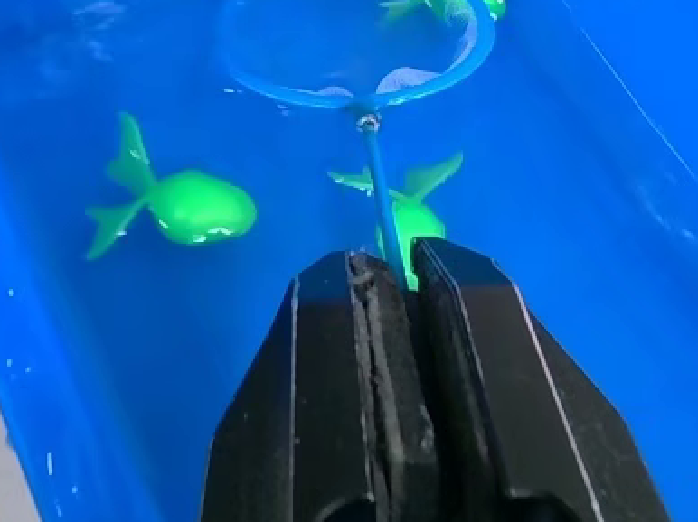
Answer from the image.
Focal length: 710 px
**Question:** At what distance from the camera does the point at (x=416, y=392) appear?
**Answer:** 0.067 metres

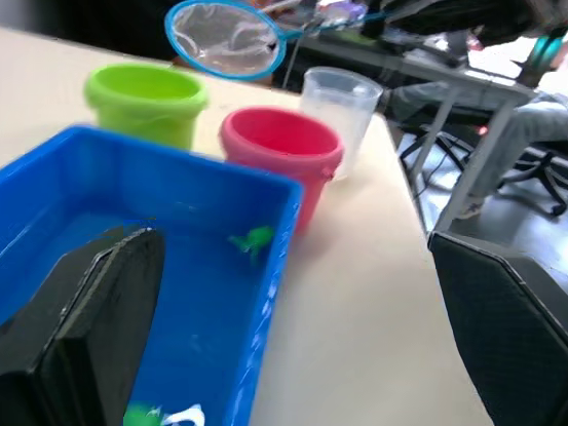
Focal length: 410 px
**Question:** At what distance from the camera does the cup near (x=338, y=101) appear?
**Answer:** 0.425 metres

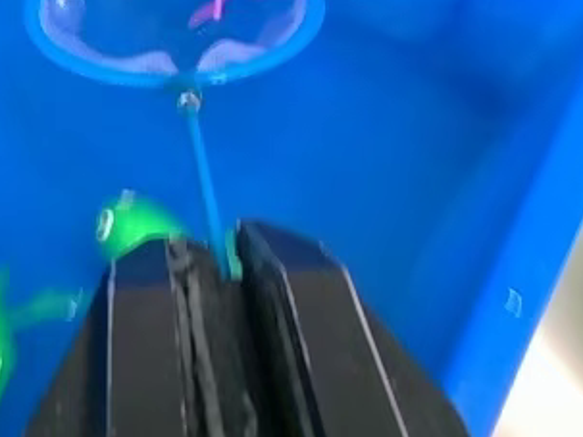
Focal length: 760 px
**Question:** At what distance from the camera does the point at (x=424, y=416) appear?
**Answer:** 0.064 metres

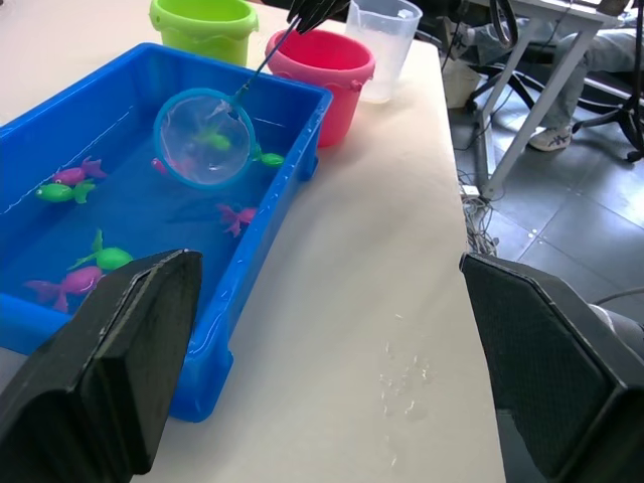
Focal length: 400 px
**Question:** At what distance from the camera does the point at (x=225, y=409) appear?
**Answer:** 0.200 metres

